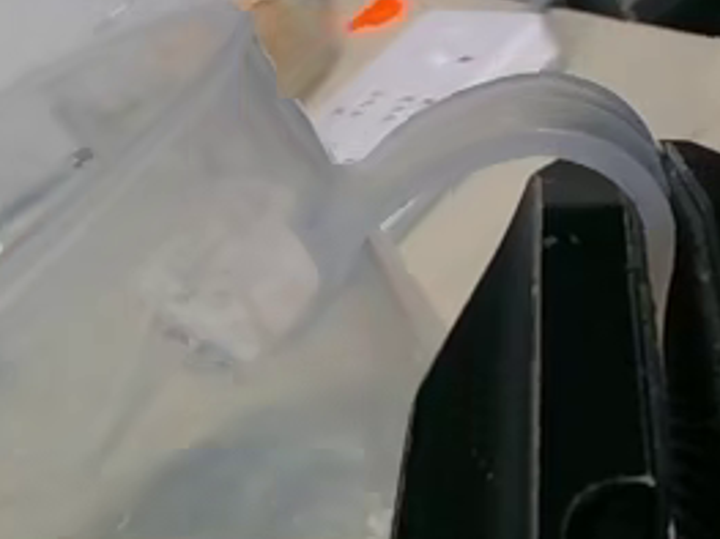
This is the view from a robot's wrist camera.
A string stretched from the spot at pixel (x=620, y=433) to the spot at pixel (x=422, y=72) would measure 42.4 cm.
Between the spot at pixel (x=609, y=201) and the spot at pixel (x=422, y=72), the nearer to the camera turns out to be the spot at pixel (x=609, y=201).
The spot at pixel (x=579, y=162) has a depth from the camera of 8.2 cm.
The camera sees the spot at pixel (x=551, y=411) at a depth of 6.5 cm.
Of the spot at pixel (x=620, y=433) and the spot at pixel (x=360, y=50), the one sitting further away is the spot at pixel (x=360, y=50).
